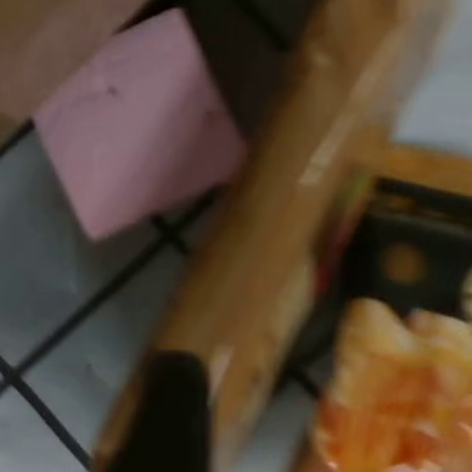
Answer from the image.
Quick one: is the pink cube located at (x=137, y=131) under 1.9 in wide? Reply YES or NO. YES
